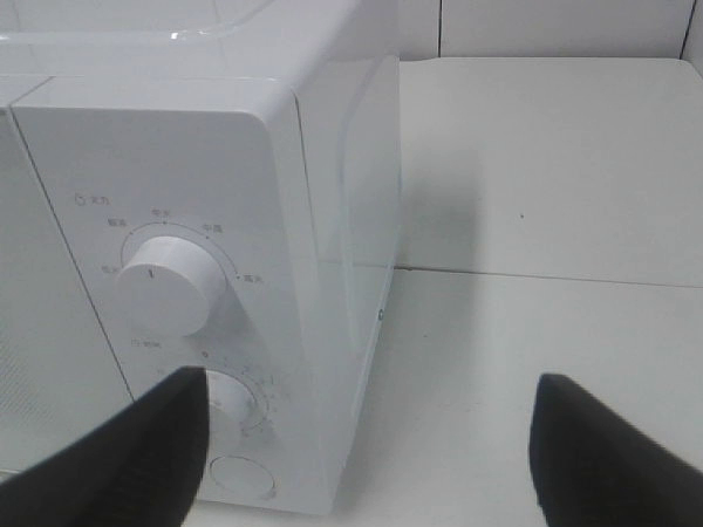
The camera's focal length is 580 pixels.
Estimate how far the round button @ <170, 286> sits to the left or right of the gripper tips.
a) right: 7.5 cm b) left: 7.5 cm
b) left: 7.5 cm
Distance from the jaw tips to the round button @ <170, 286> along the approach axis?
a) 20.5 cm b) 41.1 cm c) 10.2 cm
c) 10.2 cm
